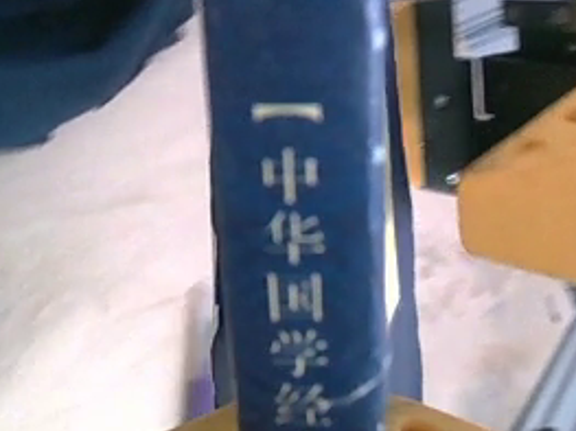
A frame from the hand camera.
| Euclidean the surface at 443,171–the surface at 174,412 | 15.8 centimeters. |
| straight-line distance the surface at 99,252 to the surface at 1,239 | 4.2 centimeters. |
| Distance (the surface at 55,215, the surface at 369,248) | 28.4 centimeters. |
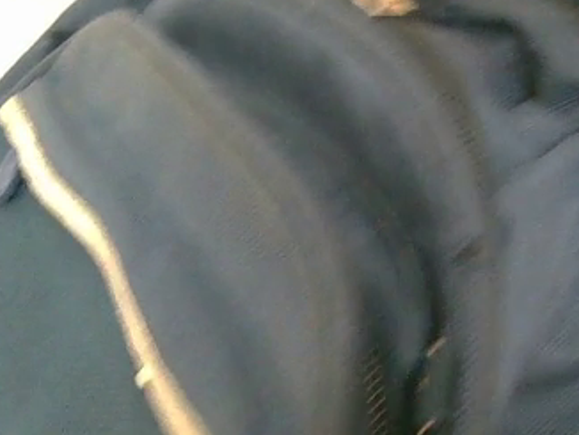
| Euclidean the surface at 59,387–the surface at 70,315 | 2.1 centimeters. |
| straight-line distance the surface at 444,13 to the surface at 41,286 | 14.7 centimeters. |
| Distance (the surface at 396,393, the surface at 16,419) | 12.9 centimeters. |
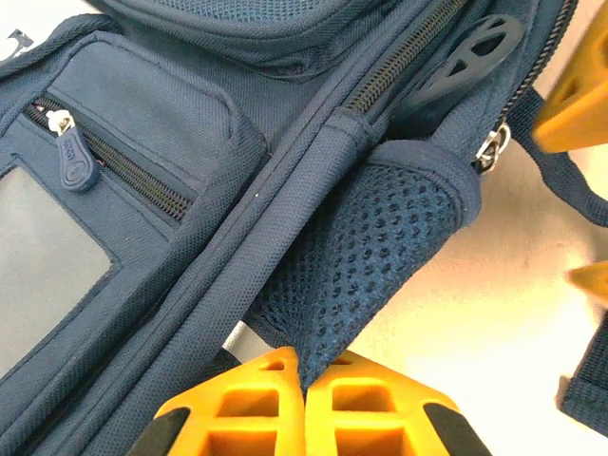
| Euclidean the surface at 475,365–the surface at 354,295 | 9.4 centimeters. |
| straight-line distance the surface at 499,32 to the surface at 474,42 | 0.6 centimeters. |
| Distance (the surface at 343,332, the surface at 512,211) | 11.7 centimeters. |
